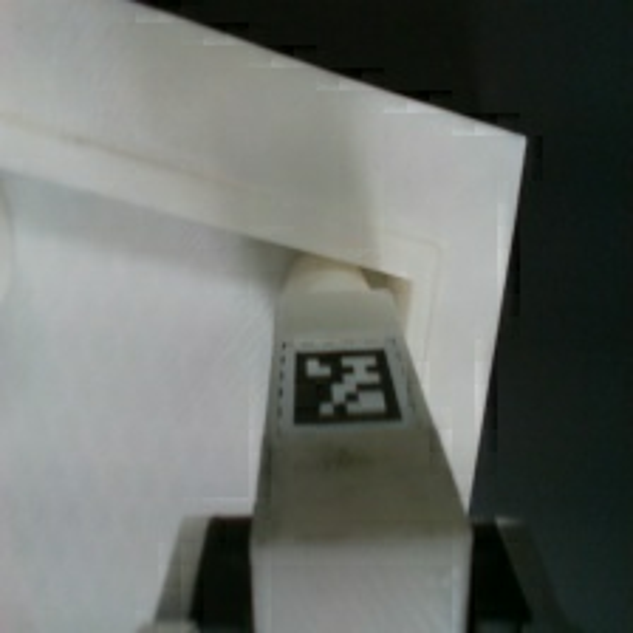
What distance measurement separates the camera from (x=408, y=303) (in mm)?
128

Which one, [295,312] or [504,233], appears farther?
[504,233]

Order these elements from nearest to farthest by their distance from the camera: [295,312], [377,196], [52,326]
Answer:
[295,312]
[377,196]
[52,326]

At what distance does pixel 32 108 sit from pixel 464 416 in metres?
0.127

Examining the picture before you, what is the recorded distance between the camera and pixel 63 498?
155mm

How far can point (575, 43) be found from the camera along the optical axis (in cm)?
14.9

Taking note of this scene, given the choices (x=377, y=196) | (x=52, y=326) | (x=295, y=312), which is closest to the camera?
(x=295, y=312)

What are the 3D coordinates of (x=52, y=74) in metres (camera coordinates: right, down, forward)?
(-0.065, -0.032, 0.109)

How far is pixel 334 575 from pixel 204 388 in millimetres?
102

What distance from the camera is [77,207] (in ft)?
0.454

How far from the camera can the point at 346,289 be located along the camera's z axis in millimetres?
122

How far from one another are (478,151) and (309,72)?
4.8cm

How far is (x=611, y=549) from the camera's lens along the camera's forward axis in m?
0.185

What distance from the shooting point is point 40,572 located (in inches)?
6.24

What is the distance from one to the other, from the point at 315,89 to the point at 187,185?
36mm

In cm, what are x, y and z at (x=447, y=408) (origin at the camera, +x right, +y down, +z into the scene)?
(3.8, 1.7, 13.6)

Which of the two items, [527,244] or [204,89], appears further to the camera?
[527,244]

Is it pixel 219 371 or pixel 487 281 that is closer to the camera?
pixel 487 281

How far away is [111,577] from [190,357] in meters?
0.056

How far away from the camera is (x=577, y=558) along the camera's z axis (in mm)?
184

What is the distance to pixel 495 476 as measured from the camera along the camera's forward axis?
17.3 centimetres

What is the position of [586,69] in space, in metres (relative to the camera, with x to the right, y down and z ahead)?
(0.089, -0.046, 0.150)

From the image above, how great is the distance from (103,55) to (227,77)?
3.0 centimetres
